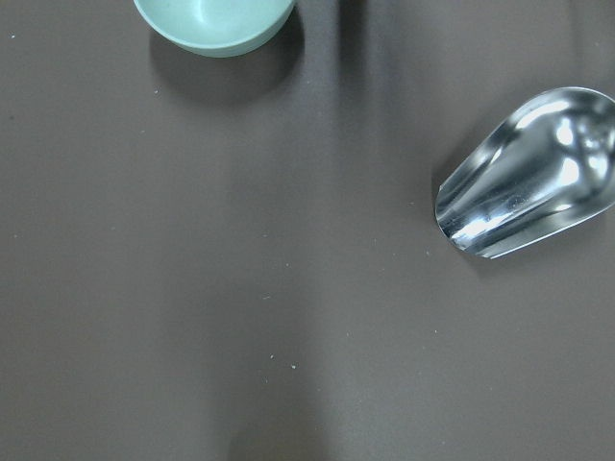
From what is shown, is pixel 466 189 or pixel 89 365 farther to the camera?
pixel 89 365

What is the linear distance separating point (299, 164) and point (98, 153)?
0.175 m

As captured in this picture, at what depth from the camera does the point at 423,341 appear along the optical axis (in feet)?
1.175

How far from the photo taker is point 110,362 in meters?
0.370

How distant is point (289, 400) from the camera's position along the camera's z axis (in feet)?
1.183

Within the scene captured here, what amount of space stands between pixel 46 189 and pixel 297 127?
0.224m

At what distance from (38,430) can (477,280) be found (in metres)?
0.383

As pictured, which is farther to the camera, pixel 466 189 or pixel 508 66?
pixel 508 66

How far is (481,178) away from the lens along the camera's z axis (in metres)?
0.343

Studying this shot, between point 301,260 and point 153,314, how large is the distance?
132 millimetres

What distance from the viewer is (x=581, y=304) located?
35.3cm

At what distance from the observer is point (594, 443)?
345mm

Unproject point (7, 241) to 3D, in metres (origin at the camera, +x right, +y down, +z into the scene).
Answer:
(-0.261, 0.011, 0.383)

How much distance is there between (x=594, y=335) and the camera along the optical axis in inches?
13.82

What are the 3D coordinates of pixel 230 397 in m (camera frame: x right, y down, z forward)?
(-0.064, 0.138, 0.363)

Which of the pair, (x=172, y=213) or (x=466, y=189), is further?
(x=172, y=213)

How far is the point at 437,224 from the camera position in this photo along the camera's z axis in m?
0.364

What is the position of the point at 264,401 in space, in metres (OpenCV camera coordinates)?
(-0.036, 0.141, 0.362)

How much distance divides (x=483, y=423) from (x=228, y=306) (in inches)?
8.83

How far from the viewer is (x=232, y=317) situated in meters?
0.368

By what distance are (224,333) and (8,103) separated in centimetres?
28.2
